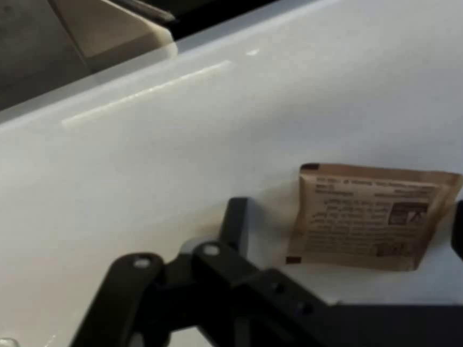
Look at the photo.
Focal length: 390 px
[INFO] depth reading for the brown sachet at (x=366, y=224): 6.0 inches.
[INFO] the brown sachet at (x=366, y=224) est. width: 2.2 inches.
